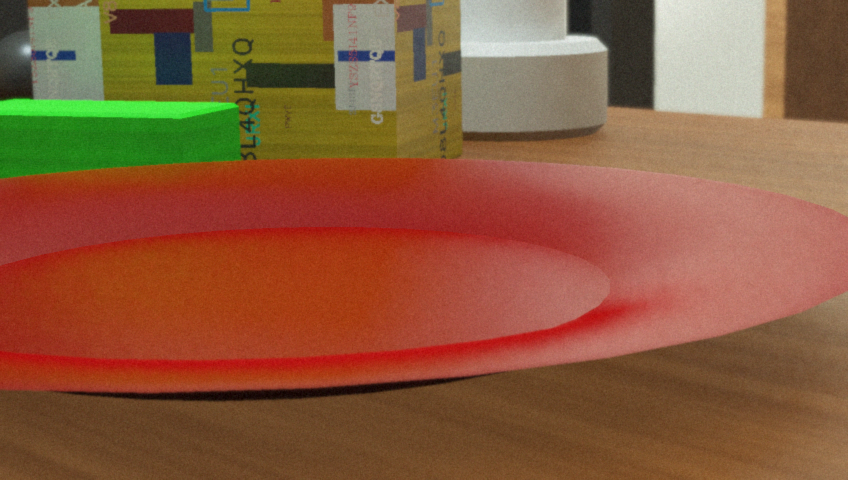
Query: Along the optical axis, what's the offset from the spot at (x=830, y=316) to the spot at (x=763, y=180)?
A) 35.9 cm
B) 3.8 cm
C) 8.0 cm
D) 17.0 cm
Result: D)
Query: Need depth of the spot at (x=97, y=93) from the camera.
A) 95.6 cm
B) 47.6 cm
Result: B)
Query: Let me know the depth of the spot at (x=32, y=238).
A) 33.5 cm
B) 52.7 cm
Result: A)
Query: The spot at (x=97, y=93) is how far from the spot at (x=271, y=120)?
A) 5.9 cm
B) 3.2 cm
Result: A)
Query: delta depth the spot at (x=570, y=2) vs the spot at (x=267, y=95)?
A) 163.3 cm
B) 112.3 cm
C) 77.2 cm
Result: B)
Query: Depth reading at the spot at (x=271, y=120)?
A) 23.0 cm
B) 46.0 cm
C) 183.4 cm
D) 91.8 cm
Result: B)
